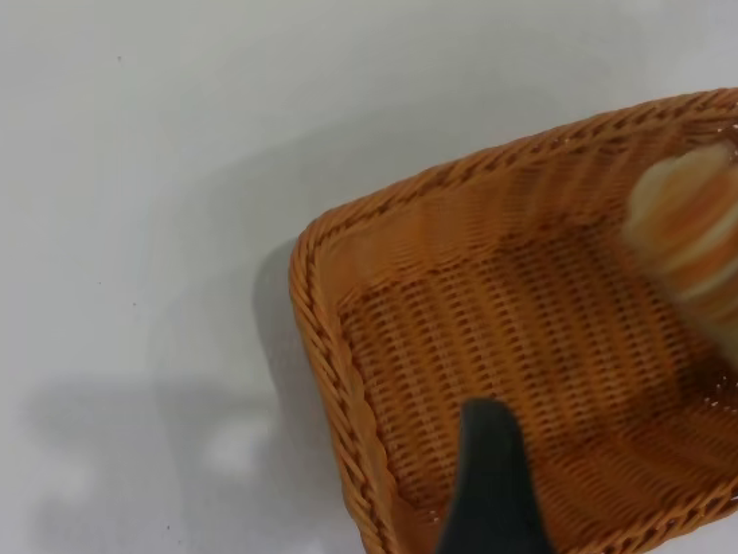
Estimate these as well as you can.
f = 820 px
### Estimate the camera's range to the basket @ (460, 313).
Close to 0.484 metres.

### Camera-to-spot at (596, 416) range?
Depth: 0.492 metres.

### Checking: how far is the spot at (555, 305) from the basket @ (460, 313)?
It's about 0.060 metres.

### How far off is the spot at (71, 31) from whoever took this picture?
About 0.474 metres from the camera.

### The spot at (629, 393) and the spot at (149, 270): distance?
Just about 0.290 metres.

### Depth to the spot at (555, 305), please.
I'd estimate 0.495 metres.

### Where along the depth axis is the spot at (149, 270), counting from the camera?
0.461 metres, roughly.

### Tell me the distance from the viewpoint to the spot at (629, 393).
Estimated at 0.497 metres.

